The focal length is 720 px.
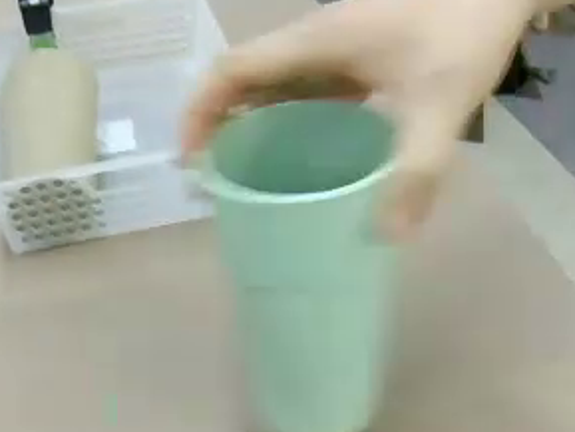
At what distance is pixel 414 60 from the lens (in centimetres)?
28.0

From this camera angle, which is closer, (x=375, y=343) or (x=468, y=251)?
(x=375, y=343)

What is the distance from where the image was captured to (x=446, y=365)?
442 millimetres

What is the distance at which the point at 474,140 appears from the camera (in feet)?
7.441

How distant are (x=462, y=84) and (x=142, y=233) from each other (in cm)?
32.7

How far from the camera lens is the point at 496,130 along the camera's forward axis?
7.624ft

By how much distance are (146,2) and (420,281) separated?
401mm

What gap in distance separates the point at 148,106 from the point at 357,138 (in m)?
0.422

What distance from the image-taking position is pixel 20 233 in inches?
20.17

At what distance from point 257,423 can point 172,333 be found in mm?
91

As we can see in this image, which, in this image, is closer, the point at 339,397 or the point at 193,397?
the point at 339,397

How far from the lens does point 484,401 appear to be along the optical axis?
1.379ft

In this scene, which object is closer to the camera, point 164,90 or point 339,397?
point 339,397

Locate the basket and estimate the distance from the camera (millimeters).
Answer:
[154,188], 517 millimeters

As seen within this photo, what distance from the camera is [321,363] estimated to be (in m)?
0.324

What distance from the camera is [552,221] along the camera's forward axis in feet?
6.418

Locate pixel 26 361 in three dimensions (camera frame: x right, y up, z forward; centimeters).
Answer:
(-17.0, -9.3, 44.1)

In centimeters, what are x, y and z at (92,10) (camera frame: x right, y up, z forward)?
(-19.1, 20.8, 68.3)
